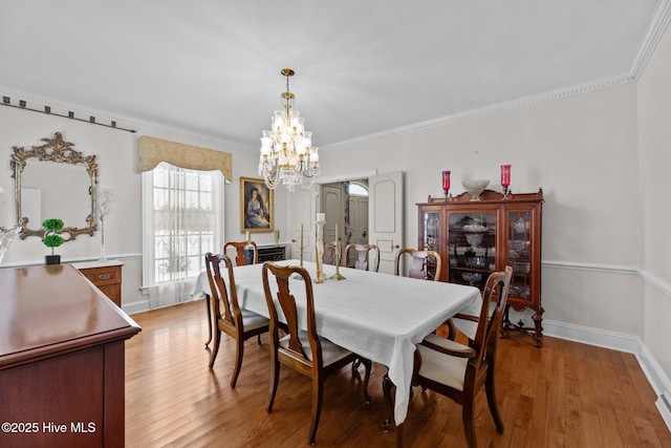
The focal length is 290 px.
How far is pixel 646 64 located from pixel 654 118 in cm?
53

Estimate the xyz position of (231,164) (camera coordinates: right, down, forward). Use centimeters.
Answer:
(-173, -99, 485)

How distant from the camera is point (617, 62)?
2.53 meters

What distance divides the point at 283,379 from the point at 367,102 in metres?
2.93

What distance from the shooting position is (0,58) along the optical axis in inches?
95.6

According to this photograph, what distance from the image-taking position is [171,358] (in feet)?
8.78

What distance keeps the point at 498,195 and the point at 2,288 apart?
403 centimetres

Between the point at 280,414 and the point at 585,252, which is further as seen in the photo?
the point at 585,252

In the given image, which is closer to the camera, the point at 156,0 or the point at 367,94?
the point at 156,0

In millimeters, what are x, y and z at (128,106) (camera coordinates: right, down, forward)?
(-2441, -1384, 3439)

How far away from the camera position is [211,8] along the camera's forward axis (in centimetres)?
188

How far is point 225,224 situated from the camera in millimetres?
4863

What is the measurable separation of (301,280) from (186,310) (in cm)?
244

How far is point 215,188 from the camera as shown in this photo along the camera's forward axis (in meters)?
4.78

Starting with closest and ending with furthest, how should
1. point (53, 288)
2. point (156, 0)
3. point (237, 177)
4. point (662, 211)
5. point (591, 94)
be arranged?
1. point (53, 288)
2. point (156, 0)
3. point (662, 211)
4. point (591, 94)
5. point (237, 177)

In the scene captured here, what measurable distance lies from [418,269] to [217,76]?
8.73 feet

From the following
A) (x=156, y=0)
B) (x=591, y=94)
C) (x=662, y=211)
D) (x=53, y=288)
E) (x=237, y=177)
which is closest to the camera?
(x=53, y=288)

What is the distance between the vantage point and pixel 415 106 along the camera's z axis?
3.47 meters

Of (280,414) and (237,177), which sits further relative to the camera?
(237,177)

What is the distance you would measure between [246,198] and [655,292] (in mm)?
5088

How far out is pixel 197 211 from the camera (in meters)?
4.55

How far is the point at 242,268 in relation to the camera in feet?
10.5

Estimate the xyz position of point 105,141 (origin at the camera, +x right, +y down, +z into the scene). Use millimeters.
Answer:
(-2902, -1044, 3680)
